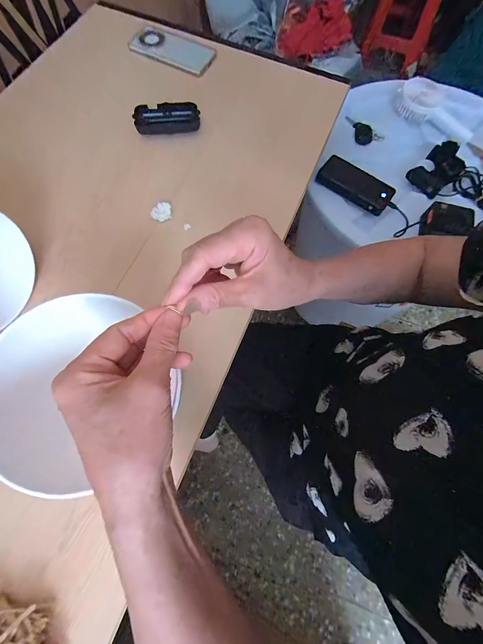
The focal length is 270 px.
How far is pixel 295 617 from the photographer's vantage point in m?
0.86

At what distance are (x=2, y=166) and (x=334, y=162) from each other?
637 millimetres

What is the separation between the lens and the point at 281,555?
2.997 ft

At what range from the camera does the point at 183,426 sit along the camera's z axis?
1.164 feet

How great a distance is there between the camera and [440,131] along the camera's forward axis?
2.184 ft

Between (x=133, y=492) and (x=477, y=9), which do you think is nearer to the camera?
(x=133, y=492)

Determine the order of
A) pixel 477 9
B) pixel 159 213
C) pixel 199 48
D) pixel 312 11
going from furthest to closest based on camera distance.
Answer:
pixel 477 9
pixel 312 11
pixel 199 48
pixel 159 213

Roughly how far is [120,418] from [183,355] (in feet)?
0.23

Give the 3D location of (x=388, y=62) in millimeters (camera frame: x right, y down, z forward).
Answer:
(974, -1722, 1817)

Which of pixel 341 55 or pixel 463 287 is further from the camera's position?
pixel 341 55

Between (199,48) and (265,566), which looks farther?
(265,566)

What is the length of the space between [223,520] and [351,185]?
1087mm

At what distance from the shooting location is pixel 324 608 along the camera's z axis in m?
0.87

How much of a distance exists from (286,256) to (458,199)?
60.7cm

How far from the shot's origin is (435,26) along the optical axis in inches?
66.94

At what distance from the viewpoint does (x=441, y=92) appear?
66.9cm

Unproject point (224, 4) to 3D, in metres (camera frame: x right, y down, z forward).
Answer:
(-0.057, -1.092, 0.943)

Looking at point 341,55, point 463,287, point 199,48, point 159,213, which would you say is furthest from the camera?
point 341,55

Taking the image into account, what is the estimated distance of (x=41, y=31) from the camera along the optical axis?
0.59 m

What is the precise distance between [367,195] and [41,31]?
0.79 metres

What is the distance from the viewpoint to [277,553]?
3.001 ft

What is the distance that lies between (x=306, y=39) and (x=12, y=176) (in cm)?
101.9

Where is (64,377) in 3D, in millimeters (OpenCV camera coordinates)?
(-112, 35, 174)
